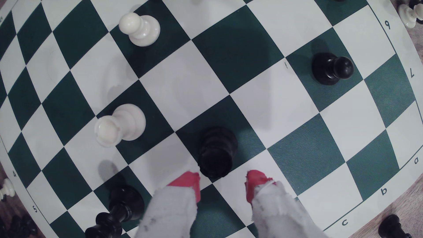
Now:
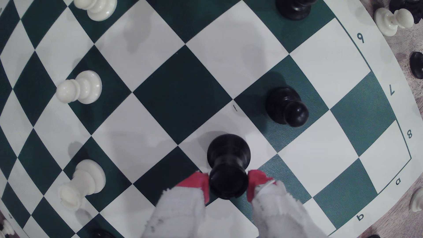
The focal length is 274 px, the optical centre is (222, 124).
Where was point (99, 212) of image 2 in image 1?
[128, 164]
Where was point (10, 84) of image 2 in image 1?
[50, 27]
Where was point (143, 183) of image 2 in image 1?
[186, 133]
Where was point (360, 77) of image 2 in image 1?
[387, 57]
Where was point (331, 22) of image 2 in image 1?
[365, 8]
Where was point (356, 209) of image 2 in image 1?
[381, 181]
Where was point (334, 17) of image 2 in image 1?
[367, 4]
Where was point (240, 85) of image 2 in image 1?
[292, 46]
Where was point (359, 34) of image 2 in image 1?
[386, 22]
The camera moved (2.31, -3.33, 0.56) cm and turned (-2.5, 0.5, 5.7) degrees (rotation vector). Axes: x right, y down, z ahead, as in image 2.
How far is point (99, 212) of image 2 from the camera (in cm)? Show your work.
Match in image 1: (128, 164)
Lens distortion: too large to triangulate
Depth by eye ≈ 14.8 cm
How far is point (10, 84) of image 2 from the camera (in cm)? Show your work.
Match in image 1: (50, 27)
Lens distortion: too large to triangulate
Depth by eye ≈ 13.0 cm
